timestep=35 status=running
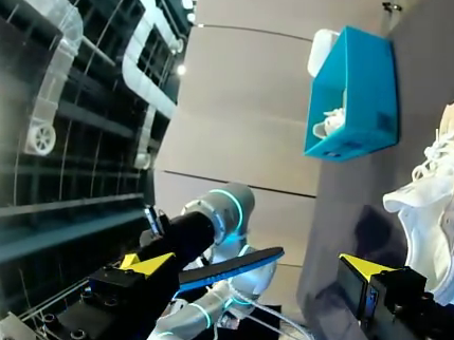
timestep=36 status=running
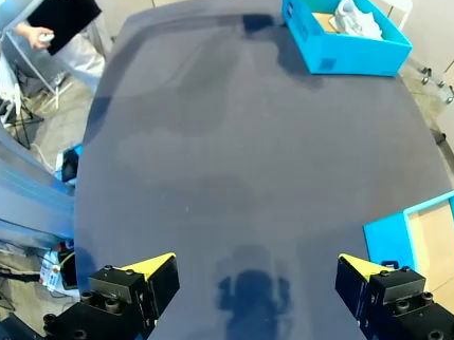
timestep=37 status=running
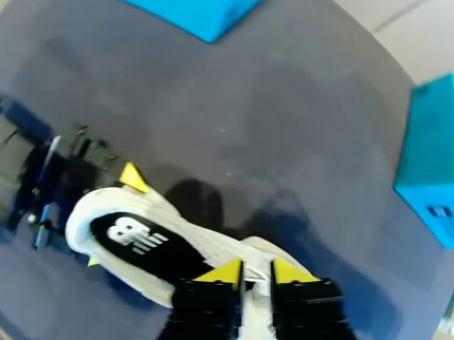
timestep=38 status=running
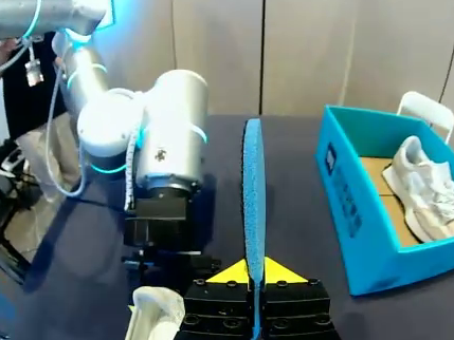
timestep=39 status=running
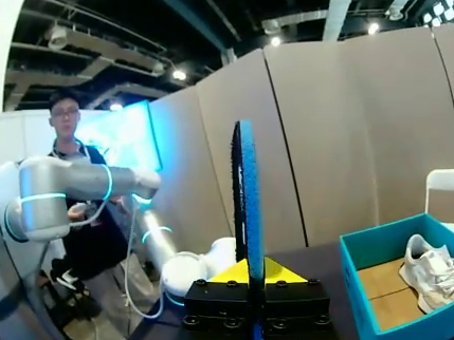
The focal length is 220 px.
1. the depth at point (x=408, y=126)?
1.23 m
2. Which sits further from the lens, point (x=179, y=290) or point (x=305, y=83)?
point (x=305, y=83)
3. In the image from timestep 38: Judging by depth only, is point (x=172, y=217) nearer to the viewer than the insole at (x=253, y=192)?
no
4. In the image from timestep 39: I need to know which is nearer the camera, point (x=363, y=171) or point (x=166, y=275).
point (x=166, y=275)
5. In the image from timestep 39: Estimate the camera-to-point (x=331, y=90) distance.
1.42 m
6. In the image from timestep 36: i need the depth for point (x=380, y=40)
0.39 m
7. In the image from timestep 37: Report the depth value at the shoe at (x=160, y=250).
0.22 m
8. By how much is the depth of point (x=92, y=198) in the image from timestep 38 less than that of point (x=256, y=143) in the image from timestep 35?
1.38 m
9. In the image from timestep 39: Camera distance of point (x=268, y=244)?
1.78 m
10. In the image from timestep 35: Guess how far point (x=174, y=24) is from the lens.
5.90 m
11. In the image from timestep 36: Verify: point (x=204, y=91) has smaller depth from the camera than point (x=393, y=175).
no
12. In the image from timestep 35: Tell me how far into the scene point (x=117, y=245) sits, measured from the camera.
6.47 m
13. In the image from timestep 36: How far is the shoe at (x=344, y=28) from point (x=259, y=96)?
0.41 m
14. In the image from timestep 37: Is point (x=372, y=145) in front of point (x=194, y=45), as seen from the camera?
no
